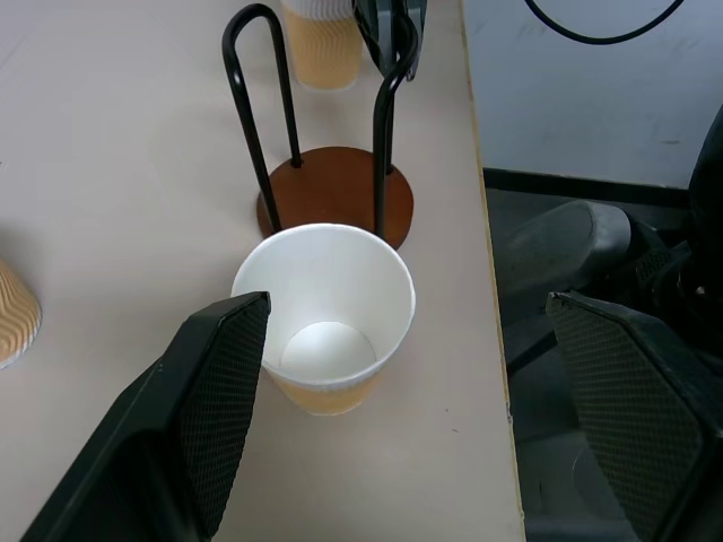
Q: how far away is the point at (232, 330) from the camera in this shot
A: About 79 mm.
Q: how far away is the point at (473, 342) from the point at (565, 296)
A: About 170 mm.
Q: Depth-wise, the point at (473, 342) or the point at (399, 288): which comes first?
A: The point at (399, 288).
